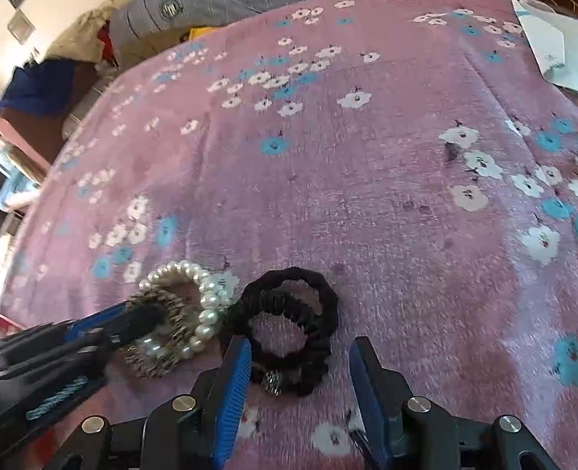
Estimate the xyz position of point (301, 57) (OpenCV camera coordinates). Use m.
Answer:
(0.012, -0.193, 0.301)

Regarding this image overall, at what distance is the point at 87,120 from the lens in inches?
18.56

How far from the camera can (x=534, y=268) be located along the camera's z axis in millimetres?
125

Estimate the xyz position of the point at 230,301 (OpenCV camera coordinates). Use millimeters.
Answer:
(-35, 39, 181)

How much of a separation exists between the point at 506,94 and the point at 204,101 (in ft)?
0.981

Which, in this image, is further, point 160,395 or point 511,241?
point 160,395

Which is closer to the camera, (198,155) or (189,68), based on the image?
(198,155)

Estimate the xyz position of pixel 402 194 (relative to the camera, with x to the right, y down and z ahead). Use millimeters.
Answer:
(67, -25, 177)

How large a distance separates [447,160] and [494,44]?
19.1 centimetres

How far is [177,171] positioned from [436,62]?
0.254 m

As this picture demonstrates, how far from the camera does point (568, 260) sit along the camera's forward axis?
120 millimetres

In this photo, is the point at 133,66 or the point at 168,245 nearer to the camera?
the point at 168,245

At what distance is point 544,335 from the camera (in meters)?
0.109

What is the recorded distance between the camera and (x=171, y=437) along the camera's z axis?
0.060 meters

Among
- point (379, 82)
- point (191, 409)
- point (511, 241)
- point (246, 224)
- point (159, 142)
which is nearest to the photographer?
point (191, 409)

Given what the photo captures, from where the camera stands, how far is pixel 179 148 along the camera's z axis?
0.939ft

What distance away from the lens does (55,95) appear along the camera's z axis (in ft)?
4.169

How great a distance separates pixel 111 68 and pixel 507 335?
2.155 meters

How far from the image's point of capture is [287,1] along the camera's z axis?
42.96 inches

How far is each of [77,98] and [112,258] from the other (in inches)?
71.29

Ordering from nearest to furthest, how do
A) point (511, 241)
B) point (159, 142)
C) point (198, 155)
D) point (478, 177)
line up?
point (511, 241) → point (478, 177) → point (198, 155) → point (159, 142)

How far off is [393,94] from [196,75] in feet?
0.903

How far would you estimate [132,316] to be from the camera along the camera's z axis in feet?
0.548
